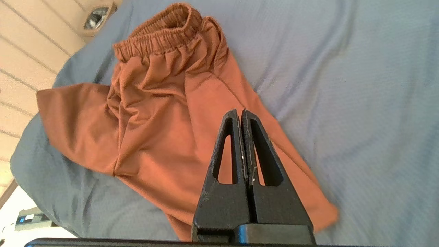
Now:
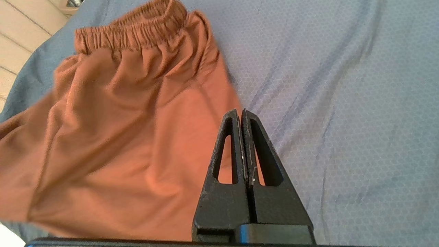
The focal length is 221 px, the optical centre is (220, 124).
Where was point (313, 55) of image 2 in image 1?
[302, 51]
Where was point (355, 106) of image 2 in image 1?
[337, 87]
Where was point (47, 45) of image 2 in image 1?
[77, 56]
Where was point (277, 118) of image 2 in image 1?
[275, 100]
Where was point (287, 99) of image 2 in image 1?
[282, 85]
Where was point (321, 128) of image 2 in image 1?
[311, 105]
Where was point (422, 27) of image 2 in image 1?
[385, 26]
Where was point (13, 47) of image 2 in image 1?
[37, 64]
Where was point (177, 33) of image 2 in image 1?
[194, 37]
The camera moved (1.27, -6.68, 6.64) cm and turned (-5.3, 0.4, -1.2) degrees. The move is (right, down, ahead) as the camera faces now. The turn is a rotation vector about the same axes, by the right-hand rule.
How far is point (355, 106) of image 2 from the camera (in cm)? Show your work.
Match in image 1: (337, 87)
Lens distortion: small
Corrected for the turn = (337, 87) rotated by (5.3, -0.4, 1.2) degrees = (338, 68)
Disparity in y = 68 - 106 = -38 px
Pixels from centre = 68 - 124 = -56 px
Depth = (focal length · move down - pixels from centre · move ahead) / disparity = (221 · (-6.68) - (-56) · 6.64) / (-38) = (-1476.28 - (-371.84)) / (-38) = -1104.44 / (-38) = 29.1 cm
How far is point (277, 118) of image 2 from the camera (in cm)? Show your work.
Match in image 1: (275, 100)
Lens distortion: small
Corrected for the turn = (275, 100) rotated by (5.3, -0.4, 1.2) degrees = (275, 80)
Disparity in y = 80 - 118 = -38 px
Pixels from centre = 80 - 124 = -44 px
Depth = (focal length · move down - pixels from centre · move ahead) / disparity = (221 · (-6.68) - (-44) · 6.64) / (-38) = (-1476.28 - (-292.16)) / (-38) = -1184.12 / (-38) = 31.2 cm
